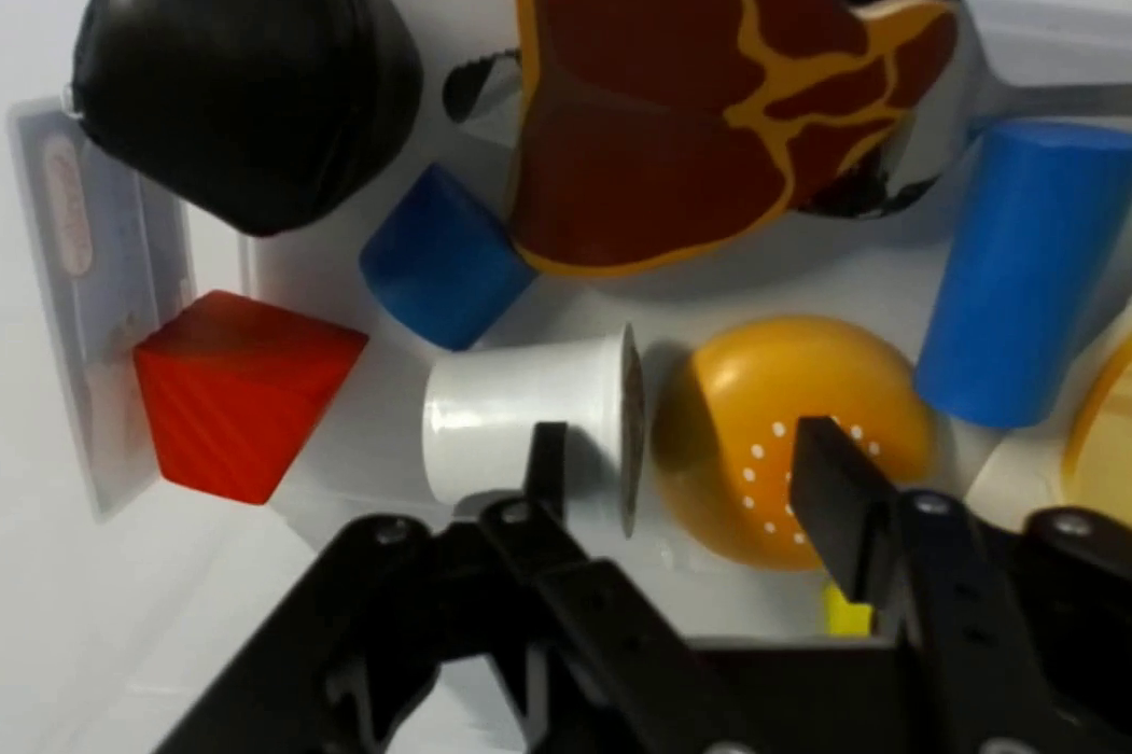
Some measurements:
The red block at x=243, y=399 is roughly 40 mm across.
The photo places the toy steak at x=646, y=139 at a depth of 158 mm.
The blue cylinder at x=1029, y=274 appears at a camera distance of 155 mm.
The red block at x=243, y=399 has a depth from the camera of 167 mm.
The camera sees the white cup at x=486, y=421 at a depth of 169 mm.
